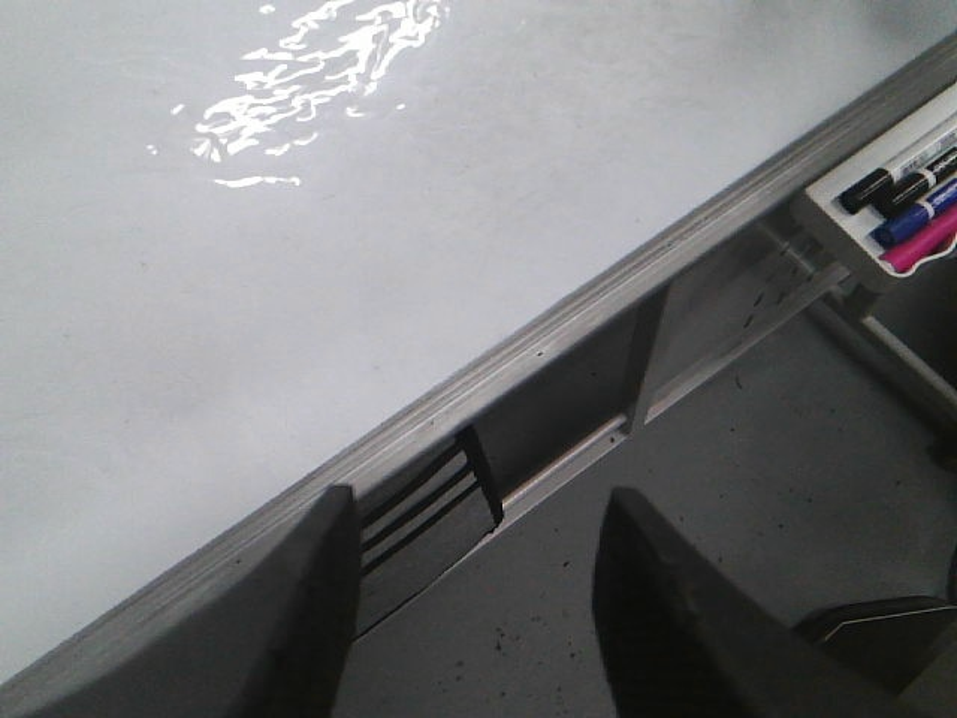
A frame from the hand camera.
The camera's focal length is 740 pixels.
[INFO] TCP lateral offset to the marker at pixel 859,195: right: 24.5cm
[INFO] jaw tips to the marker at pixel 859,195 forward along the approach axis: 36.8cm
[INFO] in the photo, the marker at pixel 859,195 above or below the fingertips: above
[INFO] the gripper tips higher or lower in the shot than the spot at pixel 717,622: higher
